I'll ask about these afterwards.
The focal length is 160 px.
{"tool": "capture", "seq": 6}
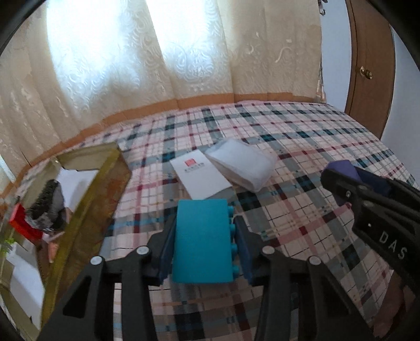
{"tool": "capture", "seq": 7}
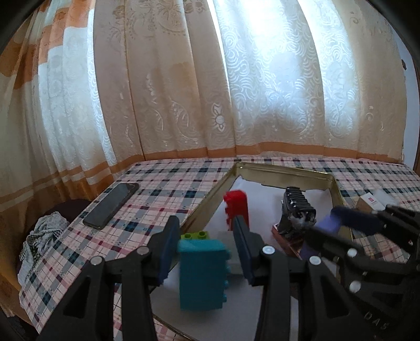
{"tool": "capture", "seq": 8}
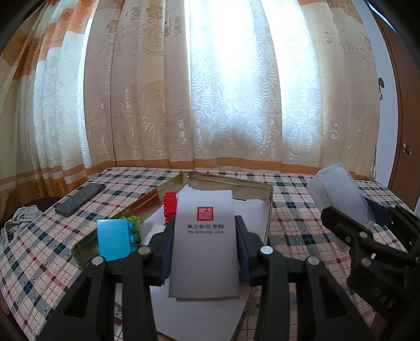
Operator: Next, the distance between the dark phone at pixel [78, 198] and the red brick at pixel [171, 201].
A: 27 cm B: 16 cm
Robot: A: 27 cm
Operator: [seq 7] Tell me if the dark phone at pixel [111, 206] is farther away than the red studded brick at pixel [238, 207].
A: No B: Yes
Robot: B: Yes
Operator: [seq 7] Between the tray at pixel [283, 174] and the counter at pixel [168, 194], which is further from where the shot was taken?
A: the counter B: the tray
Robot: A: the counter
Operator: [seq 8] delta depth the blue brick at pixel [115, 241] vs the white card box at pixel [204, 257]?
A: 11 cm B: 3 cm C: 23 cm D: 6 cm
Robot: D: 6 cm
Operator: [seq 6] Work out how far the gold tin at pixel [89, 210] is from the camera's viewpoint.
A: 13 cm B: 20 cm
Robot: A: 13 cm
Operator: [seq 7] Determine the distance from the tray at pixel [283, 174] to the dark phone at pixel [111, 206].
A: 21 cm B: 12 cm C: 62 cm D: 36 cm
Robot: D: 36 cm
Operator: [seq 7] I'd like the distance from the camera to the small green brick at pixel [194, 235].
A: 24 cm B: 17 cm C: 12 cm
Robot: B: 17 cm
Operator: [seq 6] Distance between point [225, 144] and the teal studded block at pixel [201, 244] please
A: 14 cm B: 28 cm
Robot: A: 14 cm
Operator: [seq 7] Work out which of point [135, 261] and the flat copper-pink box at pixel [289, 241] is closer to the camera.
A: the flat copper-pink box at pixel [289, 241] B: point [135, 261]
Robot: B: point [135, 261]
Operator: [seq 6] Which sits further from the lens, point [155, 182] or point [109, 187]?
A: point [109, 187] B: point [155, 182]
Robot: B: point [155, 182]
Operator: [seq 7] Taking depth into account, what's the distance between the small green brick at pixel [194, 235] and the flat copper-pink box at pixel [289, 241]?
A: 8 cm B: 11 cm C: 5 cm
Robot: B: 11 cm
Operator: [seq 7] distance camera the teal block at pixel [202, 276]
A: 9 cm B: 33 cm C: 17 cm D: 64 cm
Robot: A: 9 cm
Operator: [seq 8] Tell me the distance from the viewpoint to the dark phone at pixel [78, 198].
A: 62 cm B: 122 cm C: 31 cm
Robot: C: 31 cm
